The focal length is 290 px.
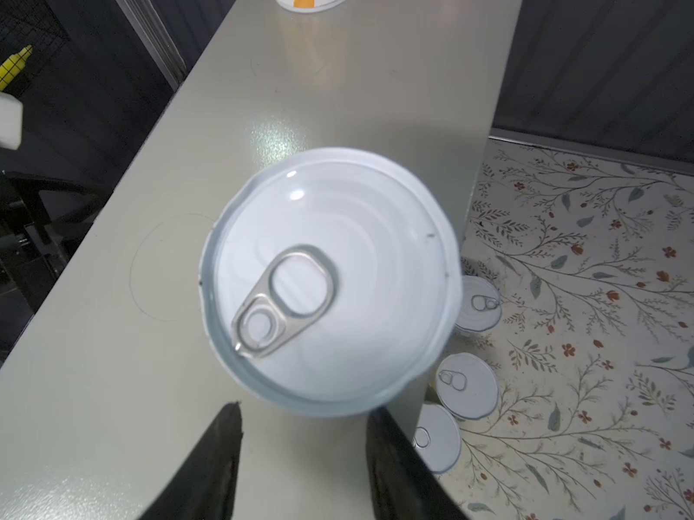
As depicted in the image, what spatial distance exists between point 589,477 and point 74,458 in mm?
546

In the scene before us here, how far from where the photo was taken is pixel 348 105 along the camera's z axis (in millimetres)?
184

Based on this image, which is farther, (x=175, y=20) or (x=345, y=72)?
(x=175, y=20)

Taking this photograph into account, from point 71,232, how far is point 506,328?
0.537 metres

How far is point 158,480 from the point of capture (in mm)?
120

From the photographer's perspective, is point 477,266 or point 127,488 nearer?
point 127,488

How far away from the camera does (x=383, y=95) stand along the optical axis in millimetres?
185

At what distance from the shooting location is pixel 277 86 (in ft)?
0.634

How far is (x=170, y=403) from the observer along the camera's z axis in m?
0.130

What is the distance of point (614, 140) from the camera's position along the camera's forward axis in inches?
23.06

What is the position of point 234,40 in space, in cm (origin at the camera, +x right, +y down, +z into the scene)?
(-8.8, -15.9, 21.2)

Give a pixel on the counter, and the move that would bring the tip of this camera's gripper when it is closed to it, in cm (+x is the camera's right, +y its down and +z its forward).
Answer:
(105, 360), offset (-11.1, 0.1, 4.3)

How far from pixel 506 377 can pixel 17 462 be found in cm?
51.5

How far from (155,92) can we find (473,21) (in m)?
0.811

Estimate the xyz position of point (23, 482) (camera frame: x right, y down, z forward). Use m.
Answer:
(-0.154, 0.100, 0.119)

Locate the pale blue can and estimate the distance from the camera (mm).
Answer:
(326,278), 82 mm

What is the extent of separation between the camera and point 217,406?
0.129 m

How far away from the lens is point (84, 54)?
1.686 ft

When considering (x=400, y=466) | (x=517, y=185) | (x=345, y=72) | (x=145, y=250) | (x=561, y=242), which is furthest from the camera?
(x=517, y=185)
